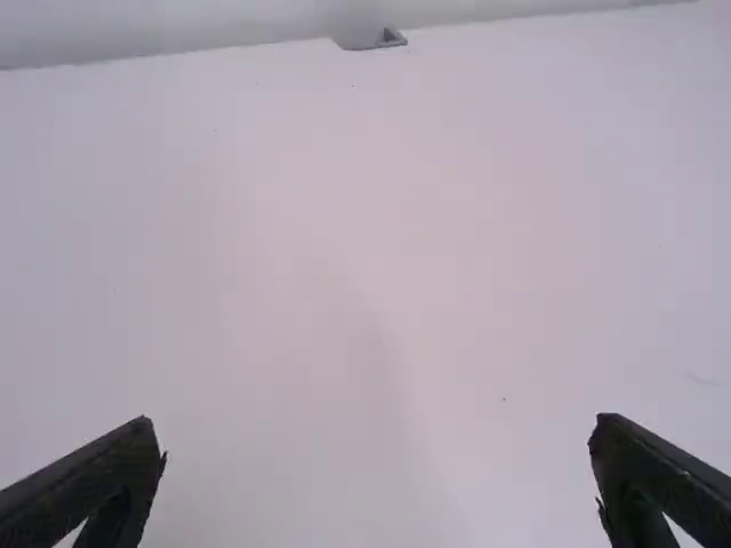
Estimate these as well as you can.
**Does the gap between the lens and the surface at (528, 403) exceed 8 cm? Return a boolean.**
true

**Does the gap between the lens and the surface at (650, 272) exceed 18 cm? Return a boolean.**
true

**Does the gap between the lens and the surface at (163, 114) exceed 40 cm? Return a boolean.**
false

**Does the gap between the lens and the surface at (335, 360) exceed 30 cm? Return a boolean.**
false

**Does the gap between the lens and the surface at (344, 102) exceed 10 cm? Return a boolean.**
true

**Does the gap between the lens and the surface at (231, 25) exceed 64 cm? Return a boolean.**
false

